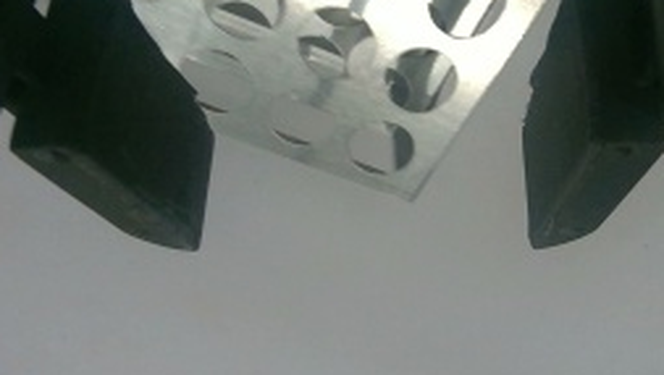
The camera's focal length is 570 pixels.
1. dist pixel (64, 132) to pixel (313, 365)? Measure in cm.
30.0cm
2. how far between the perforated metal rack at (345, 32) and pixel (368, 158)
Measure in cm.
3.8cm
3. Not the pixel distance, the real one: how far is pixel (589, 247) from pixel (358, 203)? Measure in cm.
12.1cm
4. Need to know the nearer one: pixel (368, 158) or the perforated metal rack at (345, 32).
The perforated metal rack at (345, 32)
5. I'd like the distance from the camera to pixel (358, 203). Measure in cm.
26.8cm
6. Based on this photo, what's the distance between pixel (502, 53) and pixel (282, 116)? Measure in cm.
5.9cm
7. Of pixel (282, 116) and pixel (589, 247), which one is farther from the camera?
Pixel (589, 247)
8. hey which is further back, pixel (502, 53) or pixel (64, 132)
Pixel (502, 53)
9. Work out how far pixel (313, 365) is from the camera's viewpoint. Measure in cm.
35.3cm
